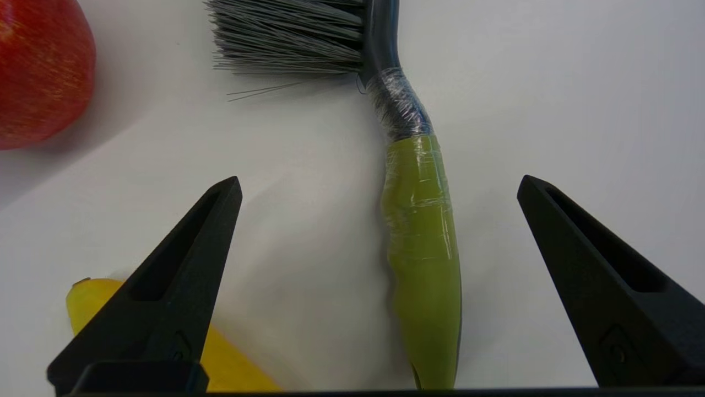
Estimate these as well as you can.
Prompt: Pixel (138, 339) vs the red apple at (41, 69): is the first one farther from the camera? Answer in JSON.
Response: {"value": false}

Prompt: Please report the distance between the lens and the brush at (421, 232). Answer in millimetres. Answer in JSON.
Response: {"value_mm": 140}

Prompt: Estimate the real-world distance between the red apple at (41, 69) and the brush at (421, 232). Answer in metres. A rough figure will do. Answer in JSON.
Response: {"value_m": 0.15}

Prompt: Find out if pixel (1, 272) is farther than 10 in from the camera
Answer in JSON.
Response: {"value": false}

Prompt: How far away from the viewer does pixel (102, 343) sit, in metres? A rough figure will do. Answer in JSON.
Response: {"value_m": 0.06}

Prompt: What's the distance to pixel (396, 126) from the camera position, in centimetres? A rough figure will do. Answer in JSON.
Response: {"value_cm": 14}

